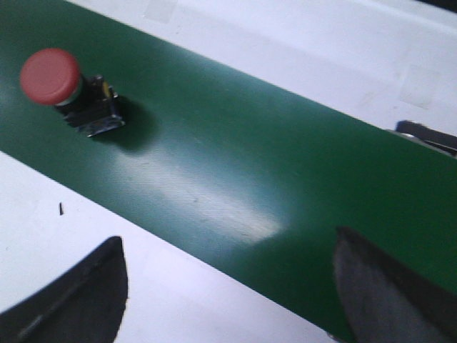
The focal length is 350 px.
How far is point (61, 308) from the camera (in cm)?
7.3
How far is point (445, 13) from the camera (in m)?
0.35
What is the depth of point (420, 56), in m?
0.34
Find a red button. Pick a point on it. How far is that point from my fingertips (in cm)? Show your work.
Where the fingertips would meet: at (235, 259), depth ≈ 11.7 cm
Red button: at (50, 73), depth ≈ 19.9 cm
Ahead = object depth - fingertip depth = 19.9 - 11.7 = 8.2 cm
Right of the fingertips ≈ -10.1 cm
Down from the fingertips ≈ -8.2 cm
Straight-line distance = √(ahead² + right² + down²) = √(8.2² + (-10.1)² + (-8.2)²) = 15.4 cm
